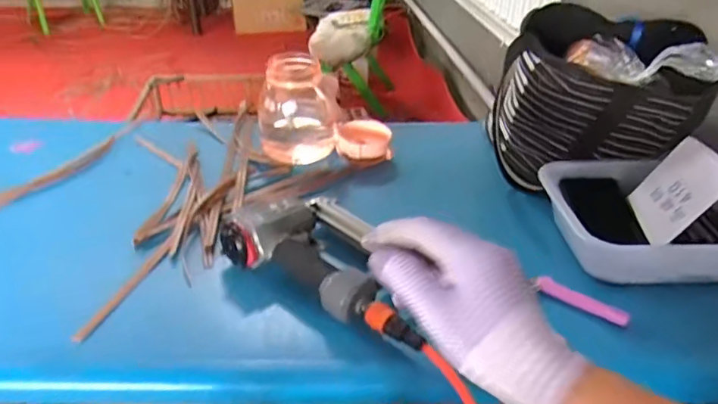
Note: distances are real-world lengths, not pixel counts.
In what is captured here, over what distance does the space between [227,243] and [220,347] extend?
12.0cm

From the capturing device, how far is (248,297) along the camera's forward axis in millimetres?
591

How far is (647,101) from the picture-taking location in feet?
2.120

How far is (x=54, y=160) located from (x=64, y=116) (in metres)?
1.398

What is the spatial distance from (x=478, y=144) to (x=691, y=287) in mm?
328

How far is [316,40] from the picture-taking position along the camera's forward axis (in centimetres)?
197.1

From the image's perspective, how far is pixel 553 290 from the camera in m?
0.586

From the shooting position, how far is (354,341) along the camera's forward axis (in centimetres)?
53.5

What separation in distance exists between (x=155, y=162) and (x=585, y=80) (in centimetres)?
62.4

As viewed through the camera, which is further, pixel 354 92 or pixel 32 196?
pixel 354 92

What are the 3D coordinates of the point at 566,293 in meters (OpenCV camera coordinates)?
(0.223, 0.099, 0.579)

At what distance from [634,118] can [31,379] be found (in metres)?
0.714

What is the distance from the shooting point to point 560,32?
721 mm

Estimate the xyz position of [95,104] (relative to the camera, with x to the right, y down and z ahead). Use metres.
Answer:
(-1.137, -0.424, 2.328)

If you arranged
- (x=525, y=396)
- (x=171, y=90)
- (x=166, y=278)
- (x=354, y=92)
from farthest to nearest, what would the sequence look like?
(x=354, y=92)
(x=171, y=90)
(x=166, y=278)
(x=525, y=396)

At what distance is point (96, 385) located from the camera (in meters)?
0.502

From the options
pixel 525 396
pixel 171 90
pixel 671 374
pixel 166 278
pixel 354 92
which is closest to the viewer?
pixel 525 396

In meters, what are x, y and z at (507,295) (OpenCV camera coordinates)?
(0.083, 0.052, 0.302)

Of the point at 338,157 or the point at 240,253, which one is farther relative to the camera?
the point at 338,157

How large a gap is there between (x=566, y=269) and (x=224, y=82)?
1378 mm

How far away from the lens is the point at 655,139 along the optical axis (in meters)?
0.666

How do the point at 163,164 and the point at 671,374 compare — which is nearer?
the point at 671,374

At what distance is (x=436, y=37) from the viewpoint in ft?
6.796
